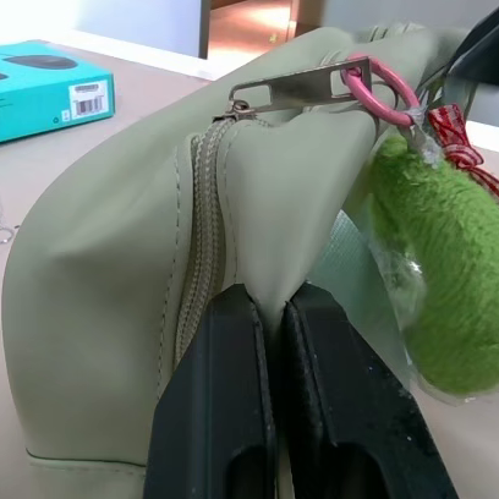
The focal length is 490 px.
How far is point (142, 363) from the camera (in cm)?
11.1
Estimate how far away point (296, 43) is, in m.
0.134
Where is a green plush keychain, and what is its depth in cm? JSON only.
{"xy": [470, 333], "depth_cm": 9.7}
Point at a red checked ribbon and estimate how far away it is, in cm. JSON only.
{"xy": [445, 119], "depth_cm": 11.4}
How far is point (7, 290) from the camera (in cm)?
10.9
